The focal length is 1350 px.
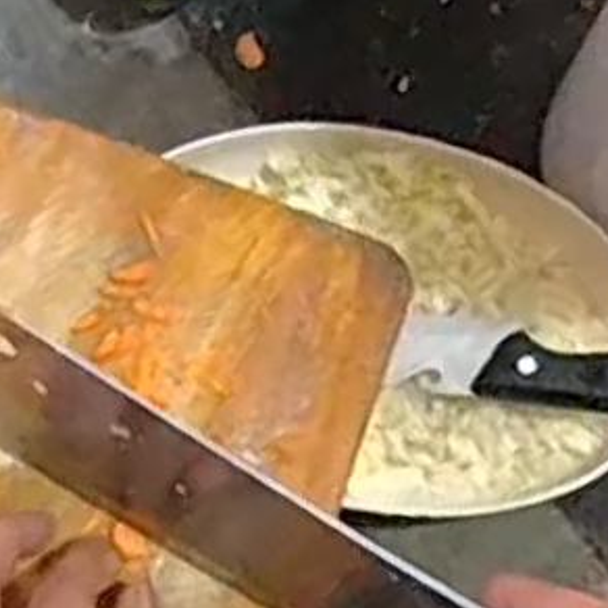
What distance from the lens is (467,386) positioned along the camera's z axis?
0.561 meters

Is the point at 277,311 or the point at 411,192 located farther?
the point at 411,192

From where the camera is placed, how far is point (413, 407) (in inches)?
22.21

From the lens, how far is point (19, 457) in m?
0.412

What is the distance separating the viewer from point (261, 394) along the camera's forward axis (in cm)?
42.9

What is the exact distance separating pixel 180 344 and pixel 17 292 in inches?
2.15

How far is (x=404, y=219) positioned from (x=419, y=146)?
0.035 metres

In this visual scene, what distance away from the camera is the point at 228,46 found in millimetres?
636

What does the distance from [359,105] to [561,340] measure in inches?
6.07

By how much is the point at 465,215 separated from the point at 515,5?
14.1 centimetres

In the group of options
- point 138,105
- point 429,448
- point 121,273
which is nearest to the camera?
point 121,273

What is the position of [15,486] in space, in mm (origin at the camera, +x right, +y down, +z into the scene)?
(-88, 56, 414)

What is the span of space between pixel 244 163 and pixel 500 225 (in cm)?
11.4

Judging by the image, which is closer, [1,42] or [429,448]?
[429,448]

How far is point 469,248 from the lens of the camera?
57.8 centimetres

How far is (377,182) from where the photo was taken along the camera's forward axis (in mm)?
577

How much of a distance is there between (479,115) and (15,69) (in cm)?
22.1

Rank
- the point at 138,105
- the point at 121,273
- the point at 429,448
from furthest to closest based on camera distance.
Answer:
the point at 138,105 > the point at 429,448 > the point at 121,273

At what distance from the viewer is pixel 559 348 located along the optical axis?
0.567 meters

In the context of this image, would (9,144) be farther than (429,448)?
No

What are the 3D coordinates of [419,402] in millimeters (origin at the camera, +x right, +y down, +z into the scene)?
(47, 40, 563)

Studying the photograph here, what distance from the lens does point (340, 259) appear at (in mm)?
443

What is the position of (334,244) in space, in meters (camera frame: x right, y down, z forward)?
(0.010, -0.020, 0.444)
